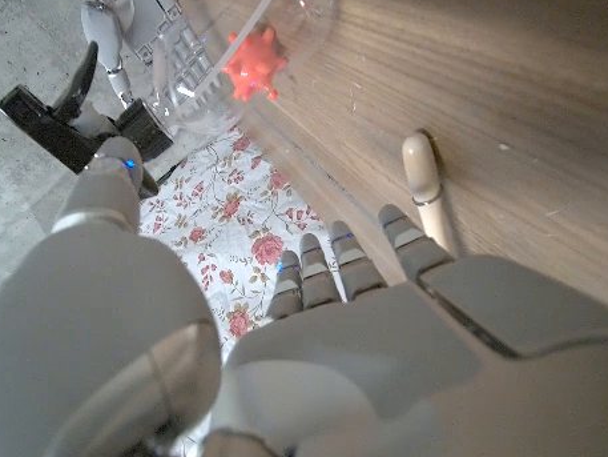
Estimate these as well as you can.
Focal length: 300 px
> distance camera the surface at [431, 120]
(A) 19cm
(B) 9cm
(A)
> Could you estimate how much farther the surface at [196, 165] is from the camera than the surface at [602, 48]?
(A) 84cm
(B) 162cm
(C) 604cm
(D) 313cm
(A)
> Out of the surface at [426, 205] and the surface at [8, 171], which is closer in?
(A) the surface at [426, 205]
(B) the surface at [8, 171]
(A)
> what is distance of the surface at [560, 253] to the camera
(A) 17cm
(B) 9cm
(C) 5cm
(A)
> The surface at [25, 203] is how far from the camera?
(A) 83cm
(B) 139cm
(A)
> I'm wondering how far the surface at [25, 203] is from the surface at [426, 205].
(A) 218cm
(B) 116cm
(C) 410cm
(B)
